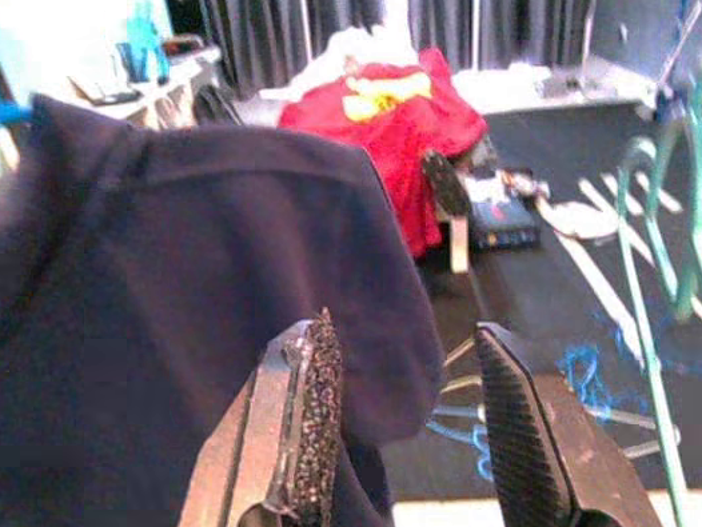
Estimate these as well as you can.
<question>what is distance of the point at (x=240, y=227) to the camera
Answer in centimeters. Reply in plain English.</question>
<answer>I'd estimate 25.5 cm.</answer>
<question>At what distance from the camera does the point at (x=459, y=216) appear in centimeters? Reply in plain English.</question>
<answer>Roughly 114.1 cm from the viewpoint.</answer>
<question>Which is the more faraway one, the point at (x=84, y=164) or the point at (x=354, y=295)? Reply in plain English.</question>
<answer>the point at (x=354, y=295)</answer>
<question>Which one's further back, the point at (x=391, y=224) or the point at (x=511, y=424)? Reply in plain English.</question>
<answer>The point at (x=391, y=224) is farther.</answer>
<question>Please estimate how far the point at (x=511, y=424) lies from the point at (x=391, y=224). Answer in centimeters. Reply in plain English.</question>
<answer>It comes to 23.8 cm.</answer>
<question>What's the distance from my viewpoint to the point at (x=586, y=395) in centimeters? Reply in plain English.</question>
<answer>That's 104.0 cm.</answer>
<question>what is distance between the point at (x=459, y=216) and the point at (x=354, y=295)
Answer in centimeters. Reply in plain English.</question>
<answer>My estimate is 86.2 cm.</answer>
